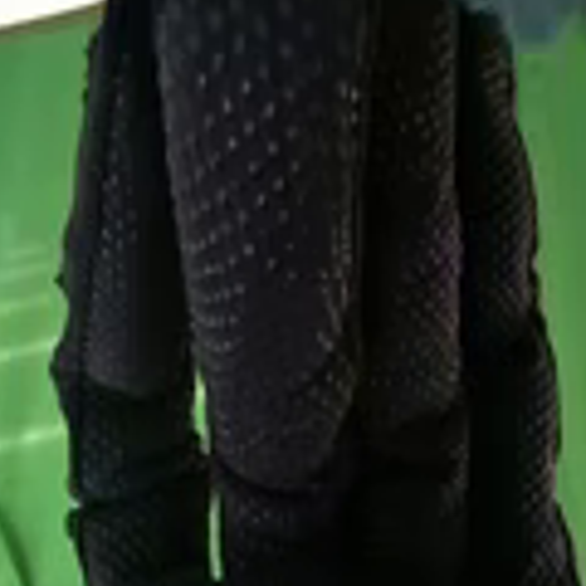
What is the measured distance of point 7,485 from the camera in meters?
1.270

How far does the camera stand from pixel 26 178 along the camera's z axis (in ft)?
3.907

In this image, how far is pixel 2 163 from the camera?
1188 mm

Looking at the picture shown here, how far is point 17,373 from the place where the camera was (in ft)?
4.071

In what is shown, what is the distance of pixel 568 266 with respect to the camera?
3.792 feet

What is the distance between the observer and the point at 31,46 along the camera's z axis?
116.2cm

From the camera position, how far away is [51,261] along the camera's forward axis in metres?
1.214
